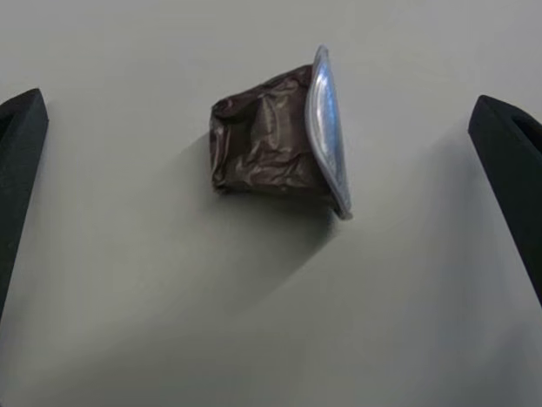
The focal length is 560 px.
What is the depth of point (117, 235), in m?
0.12
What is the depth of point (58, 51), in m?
0.13
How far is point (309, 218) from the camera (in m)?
0.12
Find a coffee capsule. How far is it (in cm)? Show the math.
Pixel: (277, 142)
Edge pixels: (210, 148), (341, 132)
Size in pixels = √((341 − 210)² + (148 − 132)²) = 132 px
Real size ≈ 2.7 cm
Distance = focal length × real size / size in pixels = 560 × 2.7 / 132 = 11.5 cm
